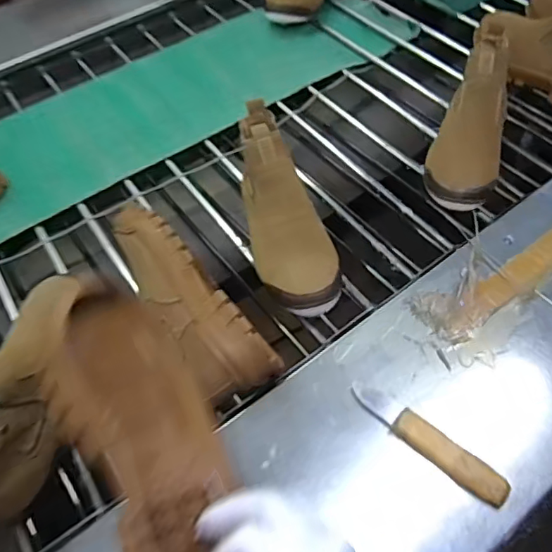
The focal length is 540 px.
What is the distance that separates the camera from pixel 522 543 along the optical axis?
1059mm

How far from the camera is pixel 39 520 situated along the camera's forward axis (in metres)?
0.859

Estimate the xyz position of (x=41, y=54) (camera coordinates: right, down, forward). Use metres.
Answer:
(-0.443, -0.430, 1.053)

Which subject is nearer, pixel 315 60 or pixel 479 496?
pixel 479 496

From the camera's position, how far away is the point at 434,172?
0.708 m

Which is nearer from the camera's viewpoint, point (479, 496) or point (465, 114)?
point (479, 496)

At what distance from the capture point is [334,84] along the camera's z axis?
3.004 ft

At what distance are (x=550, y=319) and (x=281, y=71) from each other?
0.608 meters

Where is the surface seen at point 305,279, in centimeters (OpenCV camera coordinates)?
(3.9, 0.1, 62.5)

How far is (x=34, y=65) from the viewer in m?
1.027

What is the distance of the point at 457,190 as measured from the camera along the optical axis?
0.673 metres

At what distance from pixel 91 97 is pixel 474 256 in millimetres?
702

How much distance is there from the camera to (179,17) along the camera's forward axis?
1082 mm

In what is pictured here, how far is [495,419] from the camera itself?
0.518 m

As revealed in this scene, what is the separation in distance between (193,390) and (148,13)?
0.886 metres

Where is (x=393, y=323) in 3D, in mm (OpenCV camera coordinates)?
(134, 50, 593)

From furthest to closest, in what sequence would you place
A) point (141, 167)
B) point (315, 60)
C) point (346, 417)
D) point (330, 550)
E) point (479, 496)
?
point (315, 60)
point (141, 167)
point (346, 417)
point (479, 496)
point (330, 550)

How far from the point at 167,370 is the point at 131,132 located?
52.0 cm

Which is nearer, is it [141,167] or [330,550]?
[330,550]

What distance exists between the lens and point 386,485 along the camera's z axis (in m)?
0.502

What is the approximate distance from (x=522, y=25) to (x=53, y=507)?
1036 mm

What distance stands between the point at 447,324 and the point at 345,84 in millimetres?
515

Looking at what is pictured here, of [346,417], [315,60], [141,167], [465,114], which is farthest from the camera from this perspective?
[315,60]
